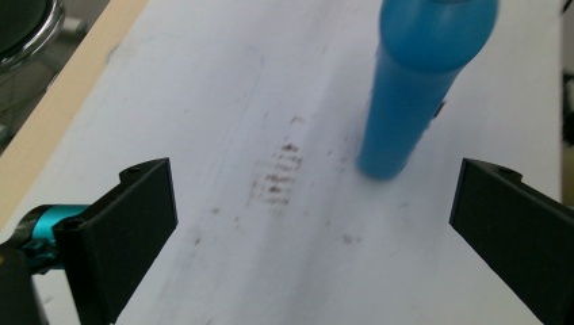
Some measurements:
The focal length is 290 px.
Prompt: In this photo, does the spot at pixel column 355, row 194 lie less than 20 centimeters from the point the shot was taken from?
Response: No.

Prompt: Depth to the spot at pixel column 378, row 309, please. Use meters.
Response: It's roughly 0.234 meters from the lens.

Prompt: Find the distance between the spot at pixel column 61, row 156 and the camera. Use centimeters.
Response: It's about 33.1 centimeters away.

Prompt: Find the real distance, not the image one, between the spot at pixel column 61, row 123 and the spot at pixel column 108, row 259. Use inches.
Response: 15.4 inches

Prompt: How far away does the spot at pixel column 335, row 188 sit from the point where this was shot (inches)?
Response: That's 10.9 inches.

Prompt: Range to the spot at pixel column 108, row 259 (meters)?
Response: Maybe 0.063 meters.

